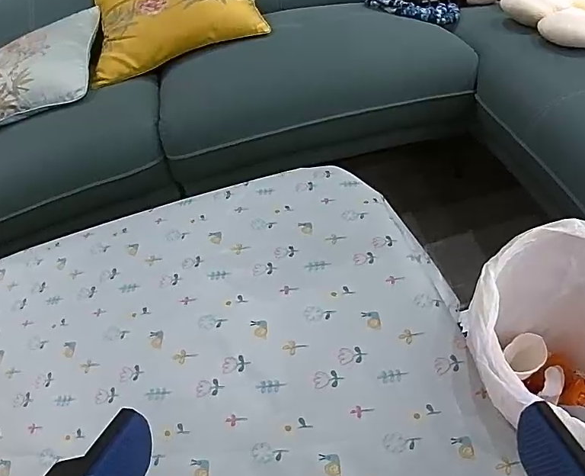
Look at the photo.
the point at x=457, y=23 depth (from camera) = 1062 millimeters
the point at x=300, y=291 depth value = 434 millimeters
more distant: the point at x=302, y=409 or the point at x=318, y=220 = the point at x=318, y=220
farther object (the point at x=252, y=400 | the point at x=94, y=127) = the point at x=94, y=127
